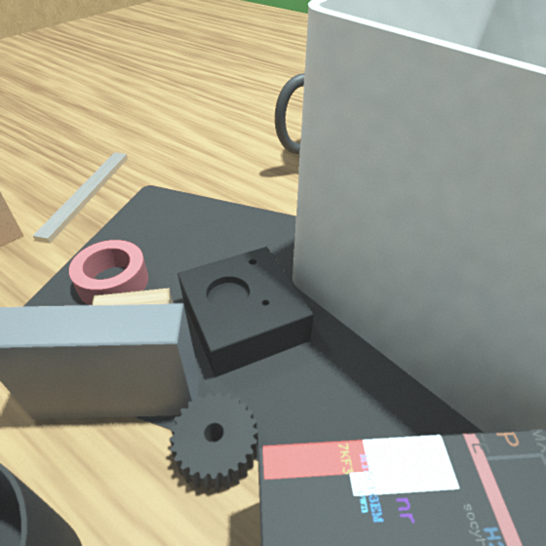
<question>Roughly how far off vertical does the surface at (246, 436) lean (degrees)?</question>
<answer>90 degrees</answer>
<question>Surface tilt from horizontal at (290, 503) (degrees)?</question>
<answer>0 degrees</answer>
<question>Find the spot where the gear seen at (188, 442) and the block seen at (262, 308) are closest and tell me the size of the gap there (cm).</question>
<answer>2.0 centimetres</answer>
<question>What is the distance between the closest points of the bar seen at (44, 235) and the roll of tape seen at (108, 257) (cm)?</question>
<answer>5.1 centimetres</answer>
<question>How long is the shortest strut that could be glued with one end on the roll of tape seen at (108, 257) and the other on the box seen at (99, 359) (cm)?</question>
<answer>5.6 centimetres</answer>
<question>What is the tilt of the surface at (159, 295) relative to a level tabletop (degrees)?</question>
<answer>0 degrees</answer>
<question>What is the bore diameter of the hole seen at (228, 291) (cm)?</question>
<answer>2.7 centimetres</answer>
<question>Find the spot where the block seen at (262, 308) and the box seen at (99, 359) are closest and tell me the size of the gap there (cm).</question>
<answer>0.8 centimetres</answer>
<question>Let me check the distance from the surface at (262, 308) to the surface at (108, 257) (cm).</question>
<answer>13.1 centimetres</answer>
